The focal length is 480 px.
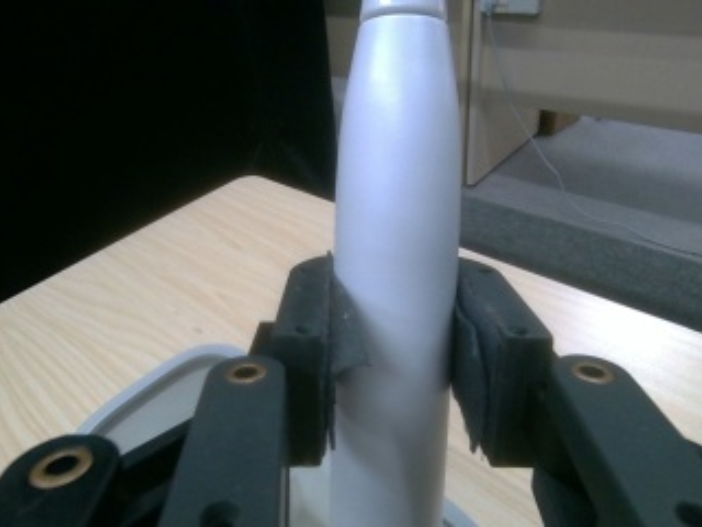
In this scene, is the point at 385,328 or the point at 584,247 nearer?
the point at 385,328

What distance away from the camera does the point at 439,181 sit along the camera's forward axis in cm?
8.6

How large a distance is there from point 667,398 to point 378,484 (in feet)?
0.906

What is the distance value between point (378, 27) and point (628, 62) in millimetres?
1500

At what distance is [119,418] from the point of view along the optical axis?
180 millimetres

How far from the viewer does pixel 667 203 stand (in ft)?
5.374

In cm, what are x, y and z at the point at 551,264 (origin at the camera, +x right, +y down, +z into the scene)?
(60.9, 0.3, 145.2)

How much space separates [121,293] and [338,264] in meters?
0.383

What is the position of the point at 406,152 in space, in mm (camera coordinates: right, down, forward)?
(10, -19, 83)

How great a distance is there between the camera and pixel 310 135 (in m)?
1.229

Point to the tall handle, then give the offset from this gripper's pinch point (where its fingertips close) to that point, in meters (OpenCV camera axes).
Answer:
[398,220], offset (0.001, -0.014, -0.028)

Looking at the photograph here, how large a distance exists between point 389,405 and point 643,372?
28.7 cm

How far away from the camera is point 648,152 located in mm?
1925

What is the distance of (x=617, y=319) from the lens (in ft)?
1.130

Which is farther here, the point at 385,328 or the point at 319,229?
the point at 319,229

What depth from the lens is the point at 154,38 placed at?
2.701 ft

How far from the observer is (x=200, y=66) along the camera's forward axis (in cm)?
91.9
